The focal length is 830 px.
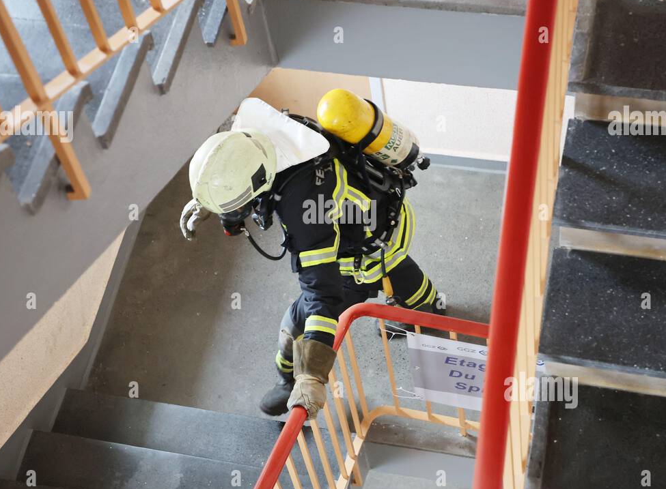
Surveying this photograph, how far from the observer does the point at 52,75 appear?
2703 mm

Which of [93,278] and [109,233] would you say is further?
[93,278]

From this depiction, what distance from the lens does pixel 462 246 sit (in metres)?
6.19

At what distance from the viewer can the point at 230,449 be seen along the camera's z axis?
4981 mm

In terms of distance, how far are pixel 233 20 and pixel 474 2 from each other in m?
0.90

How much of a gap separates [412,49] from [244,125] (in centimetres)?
81

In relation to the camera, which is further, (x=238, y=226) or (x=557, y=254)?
(x=238, y=226)

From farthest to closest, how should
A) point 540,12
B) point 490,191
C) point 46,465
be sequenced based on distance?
point 490,191
point 46,465
point 540,12

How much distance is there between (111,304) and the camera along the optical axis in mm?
6334

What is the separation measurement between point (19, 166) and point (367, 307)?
1.72m

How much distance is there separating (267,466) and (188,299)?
346cm

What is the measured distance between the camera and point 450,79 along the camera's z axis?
3567 mm

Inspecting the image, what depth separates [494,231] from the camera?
627 cm

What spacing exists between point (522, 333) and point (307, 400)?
1.58 metres

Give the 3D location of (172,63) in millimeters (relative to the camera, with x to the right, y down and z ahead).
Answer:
(-520, -587, 2698)

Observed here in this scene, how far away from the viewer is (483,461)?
1.66m

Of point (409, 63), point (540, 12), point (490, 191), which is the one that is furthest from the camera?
point (490, 191)

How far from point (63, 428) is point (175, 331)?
1.04 m

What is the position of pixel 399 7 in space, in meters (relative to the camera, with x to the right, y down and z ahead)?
(0.26, -0.92, 3.22)

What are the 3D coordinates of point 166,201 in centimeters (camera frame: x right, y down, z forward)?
(-137, -35, 684)

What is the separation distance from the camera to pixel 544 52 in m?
1.73

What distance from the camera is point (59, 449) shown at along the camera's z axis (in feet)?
17.2

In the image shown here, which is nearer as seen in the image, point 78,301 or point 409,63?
point 409,63
